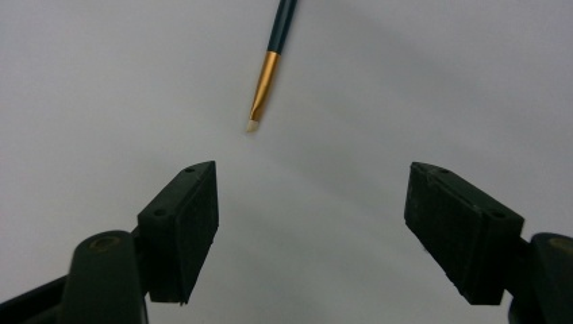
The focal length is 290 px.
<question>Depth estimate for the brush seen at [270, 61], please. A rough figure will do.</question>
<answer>Approx. 15 centimeters.</answer>
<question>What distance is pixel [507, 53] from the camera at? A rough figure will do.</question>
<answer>Approx. 15 centimeters.</answer>
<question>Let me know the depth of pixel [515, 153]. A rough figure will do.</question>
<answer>Approx. 16 centimeters.</answer>
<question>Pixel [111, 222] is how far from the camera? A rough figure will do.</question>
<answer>Approx. 16 centimeters.</answer>
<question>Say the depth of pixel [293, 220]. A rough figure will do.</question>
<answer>Approx. 16 centimeters.</answer>
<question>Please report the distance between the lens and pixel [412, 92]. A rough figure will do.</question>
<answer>Approx. 15 centimeters.</answer>
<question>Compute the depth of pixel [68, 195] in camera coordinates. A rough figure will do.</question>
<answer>Approx. 16 centimeters.</answer>
